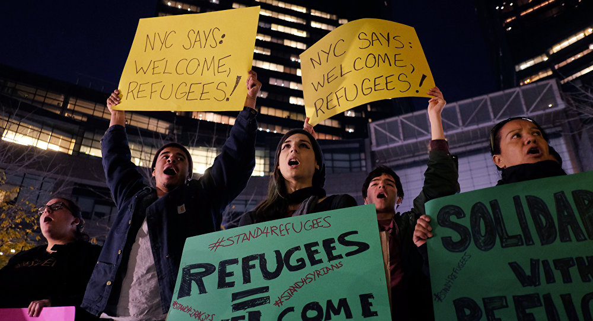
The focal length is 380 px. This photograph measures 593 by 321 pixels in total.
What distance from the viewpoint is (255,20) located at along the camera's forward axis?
138 inches

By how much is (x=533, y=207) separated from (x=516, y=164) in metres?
0.69

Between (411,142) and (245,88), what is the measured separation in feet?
89.4

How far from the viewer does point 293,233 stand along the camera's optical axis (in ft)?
6.37

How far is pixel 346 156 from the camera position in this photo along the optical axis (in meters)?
39.7

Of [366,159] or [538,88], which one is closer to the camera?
[538,88]

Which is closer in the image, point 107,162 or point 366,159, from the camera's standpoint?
point 107,162

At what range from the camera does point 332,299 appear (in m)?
1.67

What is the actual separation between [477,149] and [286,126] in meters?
42.5

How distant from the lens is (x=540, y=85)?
26.6 metres

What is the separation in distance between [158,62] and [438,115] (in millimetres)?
2606

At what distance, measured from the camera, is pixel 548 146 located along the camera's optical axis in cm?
246

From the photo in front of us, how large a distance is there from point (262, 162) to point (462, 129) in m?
20.3

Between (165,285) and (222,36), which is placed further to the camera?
(222,36)

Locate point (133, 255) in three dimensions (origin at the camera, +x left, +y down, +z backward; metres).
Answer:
(1.14, 0.66, -2.63)

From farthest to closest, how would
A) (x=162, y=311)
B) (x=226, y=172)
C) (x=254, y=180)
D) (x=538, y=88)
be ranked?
(x=254, y=180) → (x=538, y=88) → (x=226, y=172) → (x=162, y=311)

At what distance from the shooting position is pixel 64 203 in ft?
12.4

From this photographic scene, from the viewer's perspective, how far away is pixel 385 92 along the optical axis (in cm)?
302

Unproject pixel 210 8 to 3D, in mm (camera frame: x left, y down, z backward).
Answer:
(16886, -29709, -73562)

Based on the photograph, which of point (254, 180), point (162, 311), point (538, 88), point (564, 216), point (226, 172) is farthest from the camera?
point (254, 180)

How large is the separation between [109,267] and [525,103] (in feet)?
100

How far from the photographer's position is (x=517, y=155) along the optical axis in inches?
98.1

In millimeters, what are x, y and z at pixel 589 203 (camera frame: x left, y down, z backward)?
(-1398, 204, -1796)
